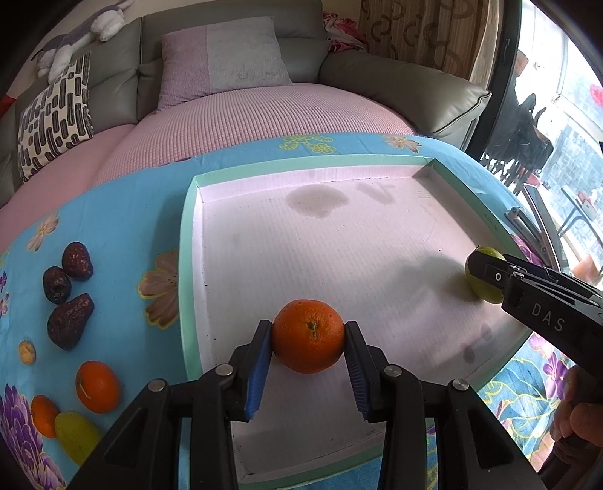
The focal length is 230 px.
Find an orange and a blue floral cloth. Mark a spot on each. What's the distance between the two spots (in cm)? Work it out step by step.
Orange: pixel (308, 336), depth ≈ 10.2 cm
Blue floral cloth: pixel (124, 234), depth ≈ 17.8 cm
Offset across the image ≈ 19.3 cm
Depth offset = 17.8 - 10.2 = 7.6 cm
Distance = √(offset across the image² + depth offset²) = √(19.3² + 7.6²) = 20.7 cm
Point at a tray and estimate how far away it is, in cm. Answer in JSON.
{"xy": [187, 264], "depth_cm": 13.2}
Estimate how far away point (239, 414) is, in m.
0.06
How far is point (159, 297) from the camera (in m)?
0.15
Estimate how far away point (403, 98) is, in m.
0.44
